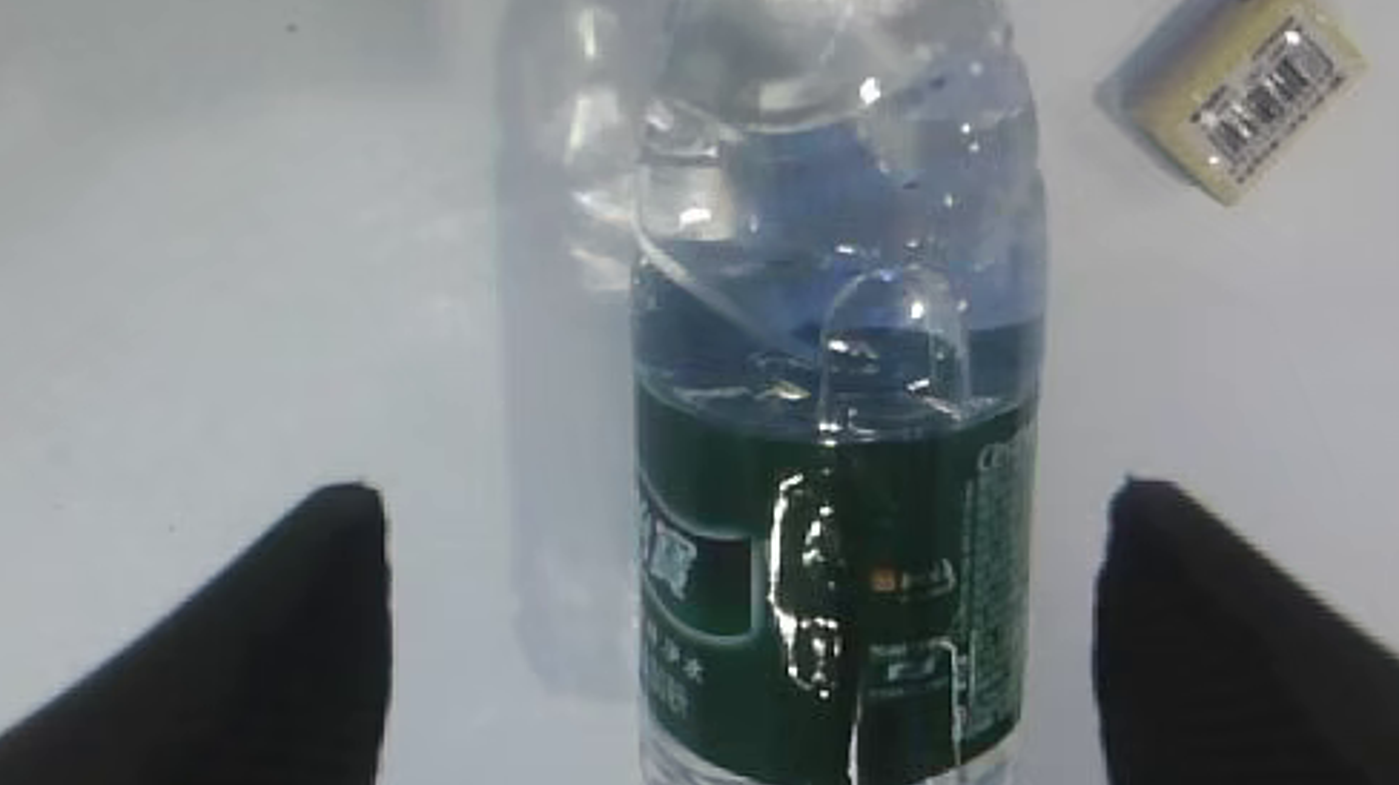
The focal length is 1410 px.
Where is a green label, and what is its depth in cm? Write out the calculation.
Pixel: (743, 531)
Opposite edges: (642, 586), (1023, 605)
Size in pixels = √((1023 − 642)² + (605 − 586)²) = 381 px
Real size ≈ 5.5 cm
Depth = focal length × real size ÷ size in pixels = 1410 × 5.5 ÷ 381 = 20.4 cm
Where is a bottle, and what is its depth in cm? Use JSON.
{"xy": [841, 548], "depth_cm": 18.8}
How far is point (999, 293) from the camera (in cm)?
18.6
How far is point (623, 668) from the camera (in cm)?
25.5
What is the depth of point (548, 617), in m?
0.249
